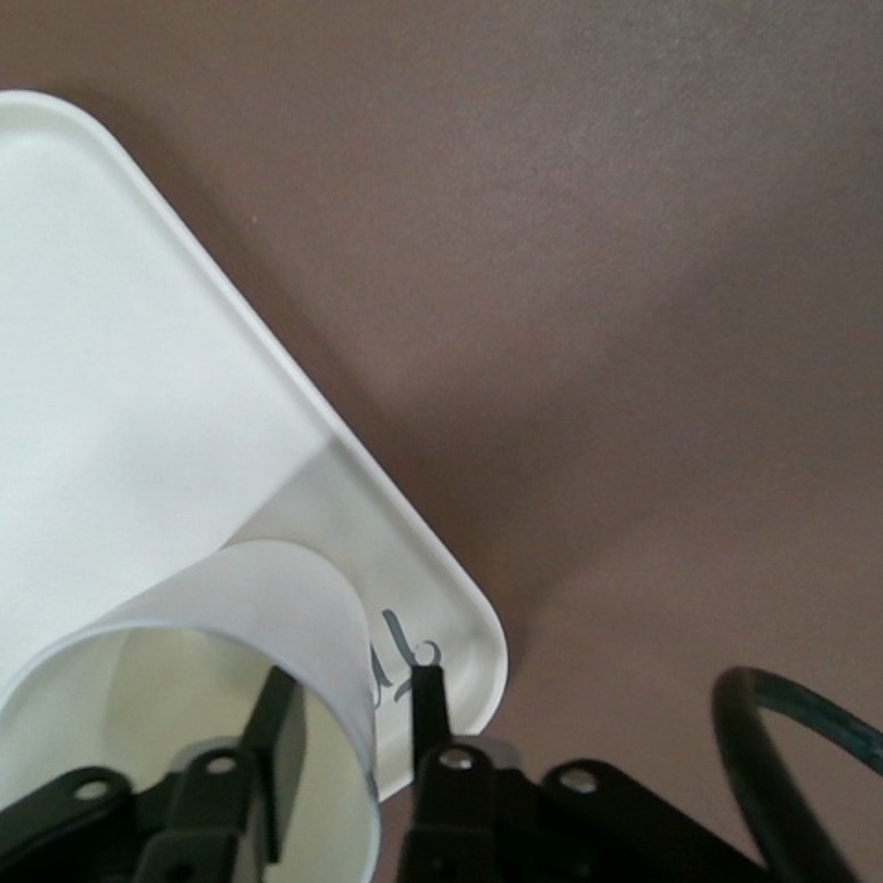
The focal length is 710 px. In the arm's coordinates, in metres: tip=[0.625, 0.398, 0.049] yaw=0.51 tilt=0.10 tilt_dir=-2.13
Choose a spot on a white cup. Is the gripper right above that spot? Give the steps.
White cup: pixel (159, 679)
Spot straight below the gripper: (354, 703)
Offset right in the image: about -0.057 m
Offset up in the image: about -0.008 m, ignoring height (the point only appears above the landing spot because of the viewpoint)
Image right, in the arm's axes = (cos(yaw), sin(yaw)) = (cos(0.51), sin(0.51)) = (0.873, 0.488)
Image up, in the arm's axes = (-sin(yaw), cos(yaw)) = (-0.488, 0.873)
Move = offset right * image right + offset up * image up = -0.057 * (0.873, 0.488) + (-0.008) * (-0.488, 0.873) = (-0.046, -0.035) m
Target = tip + move = (0.625, 0.398) + (-0.046, -0.035) = (0.579, 0.363) m
Length of the move = sqrt((-0.046)^2 + (-0.035)^2) = 0.058 m
Lined up (within 0.02 m)? 0.058 >= 0.02, so no
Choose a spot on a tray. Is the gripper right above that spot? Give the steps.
Tray: pixel (56, 409)
Spot straight below the gripper: (354, 703)
Offset right in the image: about -0.092 m
Offset up in the image: about 0.063 m
Image right, in the arm's axes = (cos(yaw), sin(yaw)) = (cos(0.51), sin(0.51)) = (0.873, 0.488)
Image up, in the arm's axes = (-sin(yaw), cos(yaw)) = (-0.488, 0.873)
Move = offset right * image right + offset up * image up = -0.092 * (0.873, 0.488) + 0.063 * (-0.488, 0.873) = (-0.111, 0.010) m
Target = tip + move = (0.625, 0.398) + (-0.111, 0.010) = (0.514, 0.408) m
Length of the move = sqrt((-0.111)^2 + 0.010^2) = 0.111 m
Lined up (within 0.02 m)? 0.111 >= 0.02, so no
